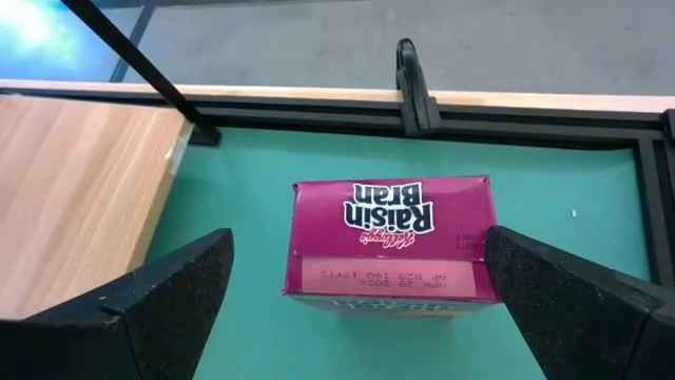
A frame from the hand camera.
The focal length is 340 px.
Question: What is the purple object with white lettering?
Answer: A Raisin Bran box

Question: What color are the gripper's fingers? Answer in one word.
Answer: Black

Question: Which of the surface at <506, 285> and the surface at <235, 132> is at the front, depth-wise? Tell me briefly.
Answer: The nearer one is the surface at <506, 285>.

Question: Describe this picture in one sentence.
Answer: A small Kellogg's Raisin Bran box, upside down in view, is between two black gripper fingers above a green surface with a black frame and light wood around it.

